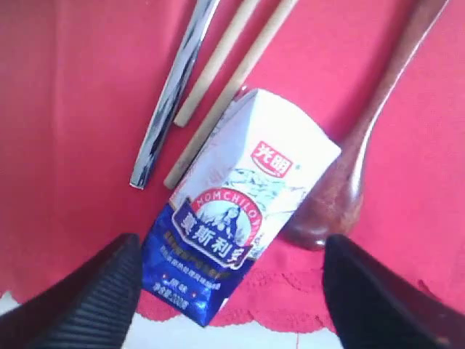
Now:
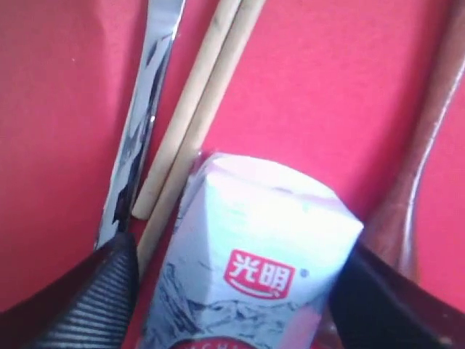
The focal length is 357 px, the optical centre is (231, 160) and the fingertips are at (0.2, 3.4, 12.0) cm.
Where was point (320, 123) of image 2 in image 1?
[312, 76]
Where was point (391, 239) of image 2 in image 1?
[347, 161]
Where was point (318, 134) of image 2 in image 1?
[310, 84]
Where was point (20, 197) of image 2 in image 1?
[92, 100]
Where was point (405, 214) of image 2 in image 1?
[360, 144]
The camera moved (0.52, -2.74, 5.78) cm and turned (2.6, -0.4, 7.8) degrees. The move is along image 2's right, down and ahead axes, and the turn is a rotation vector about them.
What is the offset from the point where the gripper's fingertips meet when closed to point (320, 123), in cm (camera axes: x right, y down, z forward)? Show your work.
Match in image 1: (312, 76)
Lens distortion: small
With the camera's turn undone = (312, 76) rotated by (-2.6, 0.4, -7.8) degrees = (303, 83)
Disparity in y = 83 - 123 = -40 px
Pixels from centre = 83 - 160 = -77 px
Depth = (focal length * move down - pixels from centre * move ahead) / disparity = (357 * (-2.74) - (-77) * 5.78) / (-40) = (-978.18 - (-445.06)) / (-40) = -533.12 / (-40) = 13.3 cm
Right of the camera = (x - centre x) * depth / focal length = (320 - 231) * 13.3 / 357 = 3.3 cm
Down from the camera = (y - centre y) * depth / focal length = (123 - 160) * 13.3 / 357 = -1.4 cm
Offset = (right, down, depth) - fingertips = (3.3, -1.4, 13.3) - (0.2, 3.4, 12.0) = (3.1, -4.8, 1.3) cm
Between the fingers? no
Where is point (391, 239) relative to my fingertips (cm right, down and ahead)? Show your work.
Match in image 1: (347, 161)
Lens distortion: small
With the camera's turn undone = (347, 161) rotated by (-2.6, 0.4, -7.8) degrees = (350, 161)
Disparity in y = 161 - 239 = -78 px
Pixels from centre = 161 - 160 = 1 px
Depth = (focal length * move down - pixels from centre * move ahead) / disparity = (357 * (-2.74) - 1 * 5.78) / (-78) = (-978.18 - 5.78) / (-78) = -983.96 / (-78) = 12.6 cm
Right of the camera = (x - centre x) * depth / focal length = (391 - 231) * 12.6 / 357 = 5.6 cm
Down from the camera = (y - centre y) * depth / focal length = (239 - 160) * 12.6 / 357 = 2.8 cm
Offset = (right, down, depth) - fingertips = (5.6, 2.8, 12.6) - (0.2, 3.4, 12.0) = (5.4, -0.6, 0.6) cm
Between the fingers? no
